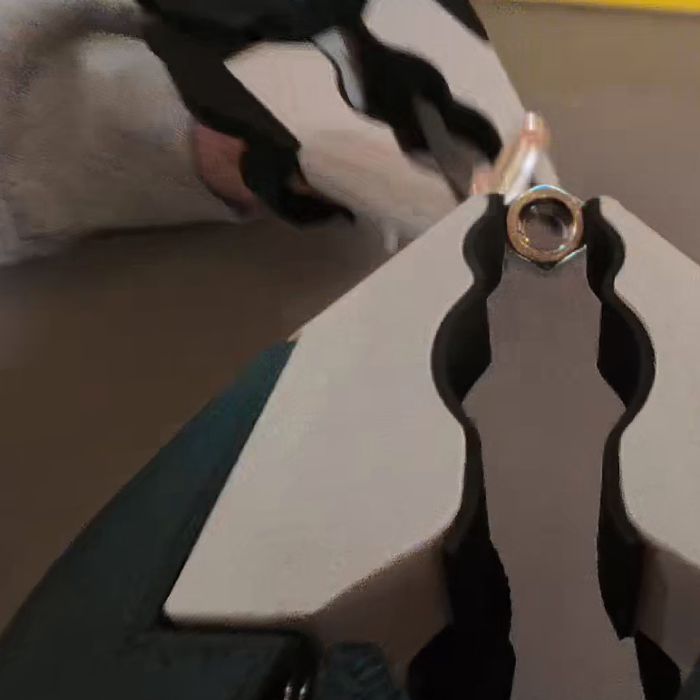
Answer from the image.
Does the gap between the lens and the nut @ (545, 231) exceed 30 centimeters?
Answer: no
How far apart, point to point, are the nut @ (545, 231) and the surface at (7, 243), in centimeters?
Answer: 23.6 centimeters
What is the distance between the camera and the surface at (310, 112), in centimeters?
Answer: 20.9 centimeters
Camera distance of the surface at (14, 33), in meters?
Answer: 0.288 meters
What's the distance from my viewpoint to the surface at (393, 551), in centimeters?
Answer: 7.3 centimeters
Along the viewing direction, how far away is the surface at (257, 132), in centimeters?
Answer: 21.0 centimeters
